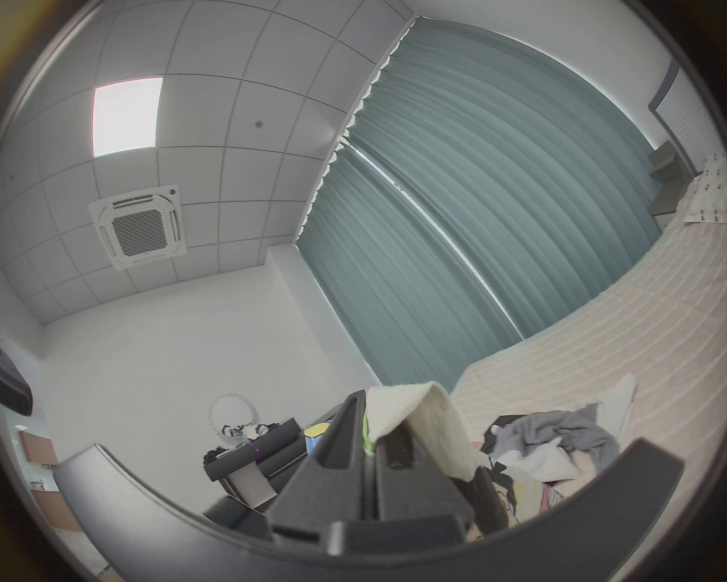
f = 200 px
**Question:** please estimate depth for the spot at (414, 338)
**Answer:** 1.85 m.

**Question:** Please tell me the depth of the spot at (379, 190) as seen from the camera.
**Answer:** 1.71 m.

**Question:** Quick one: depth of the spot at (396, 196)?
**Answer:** 1.61 m.

